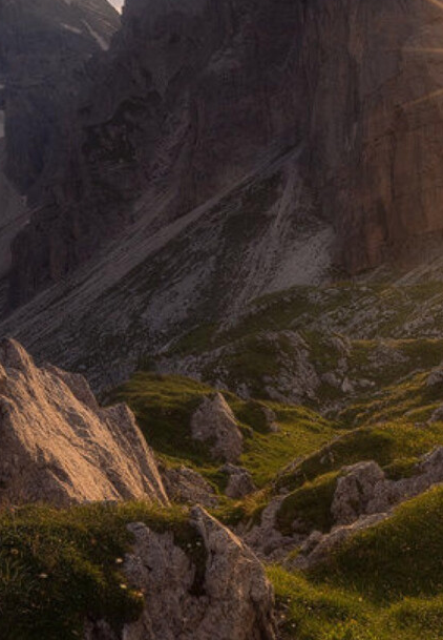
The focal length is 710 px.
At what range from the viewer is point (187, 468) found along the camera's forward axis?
1471 inches

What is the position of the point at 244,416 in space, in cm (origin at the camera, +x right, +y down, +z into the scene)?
(195, 785, 5512)

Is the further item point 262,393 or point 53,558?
point 262,393

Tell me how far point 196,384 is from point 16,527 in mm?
45994

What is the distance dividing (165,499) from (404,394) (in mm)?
29754

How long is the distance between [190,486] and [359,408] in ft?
92.4

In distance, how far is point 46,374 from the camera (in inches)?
1148

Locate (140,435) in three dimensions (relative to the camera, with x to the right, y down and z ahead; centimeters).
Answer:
(-344, 525, 3141)

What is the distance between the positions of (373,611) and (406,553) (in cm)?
297

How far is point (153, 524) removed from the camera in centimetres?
1394

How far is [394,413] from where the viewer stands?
49768 millimetres

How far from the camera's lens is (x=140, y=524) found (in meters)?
13.7

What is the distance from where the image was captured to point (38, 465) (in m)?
21.2

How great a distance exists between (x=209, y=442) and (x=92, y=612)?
3476 centimetres

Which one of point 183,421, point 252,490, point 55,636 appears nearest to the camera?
point 55,636

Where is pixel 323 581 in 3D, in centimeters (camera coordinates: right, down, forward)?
(286, 731, 1891)

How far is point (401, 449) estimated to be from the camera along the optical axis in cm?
3084

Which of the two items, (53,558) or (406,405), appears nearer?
(53,558)

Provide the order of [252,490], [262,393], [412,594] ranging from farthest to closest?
1. [262,393]
2. [252,490]
3. [412,594]

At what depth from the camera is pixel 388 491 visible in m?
26.0

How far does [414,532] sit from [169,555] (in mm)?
8903

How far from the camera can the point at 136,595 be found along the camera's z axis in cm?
1231
